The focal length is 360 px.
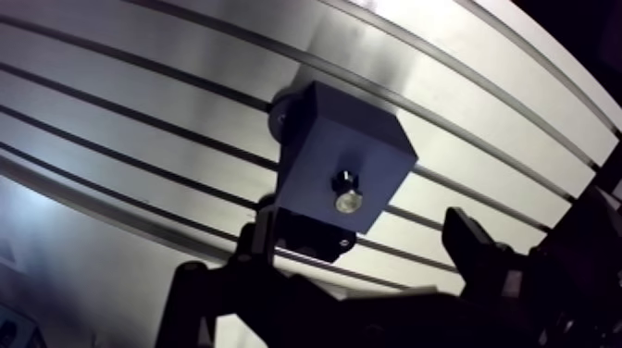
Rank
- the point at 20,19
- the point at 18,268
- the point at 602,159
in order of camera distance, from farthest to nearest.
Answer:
the point at 18,268 → the point at 602,159 → the point at 20,19

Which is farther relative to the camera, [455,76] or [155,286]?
[155,286]

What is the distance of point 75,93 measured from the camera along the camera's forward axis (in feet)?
0.91

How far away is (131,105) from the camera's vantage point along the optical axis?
0.28 meters

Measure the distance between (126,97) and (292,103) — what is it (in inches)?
5.73

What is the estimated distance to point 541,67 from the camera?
249mm

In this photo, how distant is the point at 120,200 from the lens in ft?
1.13

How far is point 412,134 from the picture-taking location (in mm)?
294

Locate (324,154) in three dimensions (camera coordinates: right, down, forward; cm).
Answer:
(1.7, -1.5, 22.7)

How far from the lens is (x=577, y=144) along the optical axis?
289mm

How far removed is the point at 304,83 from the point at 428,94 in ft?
0.34

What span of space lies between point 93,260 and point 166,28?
0.30m

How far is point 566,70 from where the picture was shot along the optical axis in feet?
0.81

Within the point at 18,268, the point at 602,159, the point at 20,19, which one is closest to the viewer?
the point at 20,19

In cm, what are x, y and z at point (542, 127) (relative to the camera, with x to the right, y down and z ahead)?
(24.2, -5.0, 28.7)

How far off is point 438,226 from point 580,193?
19.4cm

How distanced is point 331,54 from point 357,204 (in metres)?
0.12

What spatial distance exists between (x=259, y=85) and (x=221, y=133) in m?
0.06

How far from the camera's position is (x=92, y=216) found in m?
0.34

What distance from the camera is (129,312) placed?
437mm

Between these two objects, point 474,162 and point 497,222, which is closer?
point 474,162

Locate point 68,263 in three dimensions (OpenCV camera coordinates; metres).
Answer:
(-0.304, 0.113, 0.389)
